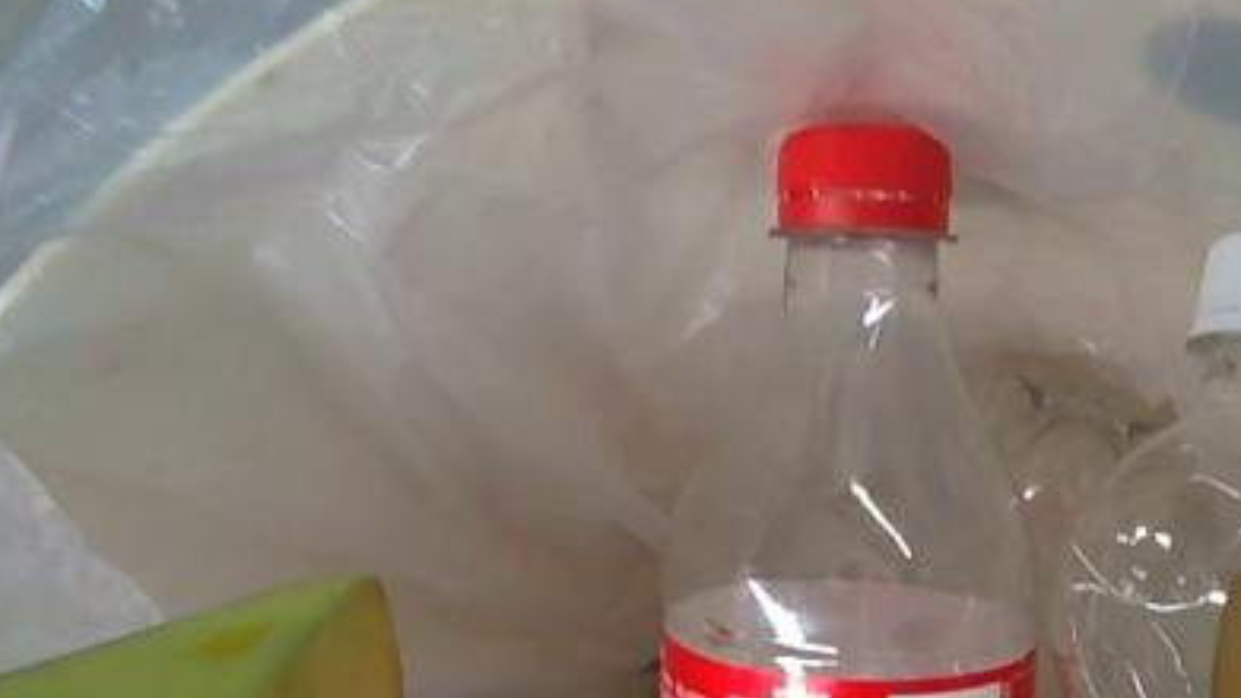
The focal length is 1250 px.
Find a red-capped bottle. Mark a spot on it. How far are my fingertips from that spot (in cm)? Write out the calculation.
Where the fingertips would meet: at (803, 638), depth ≈ 9.3 cm
Red-capped bottle: at (845, 610), depth ≈ 18.7 cm
Forward = object depth − fingertip depth = 18.7 − 9.3 = 9.4 cm
Right of the fingertips ≈ 0.8 cm
Down from the fingertips ≈ 3.1 cm
Distance = √(forward² + right² + down²) = √(9.4² + 0.8² + 3.1²) = 9.9 cm
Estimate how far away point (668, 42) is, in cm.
18.8
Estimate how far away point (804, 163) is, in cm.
21.0
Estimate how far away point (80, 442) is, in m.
0.169
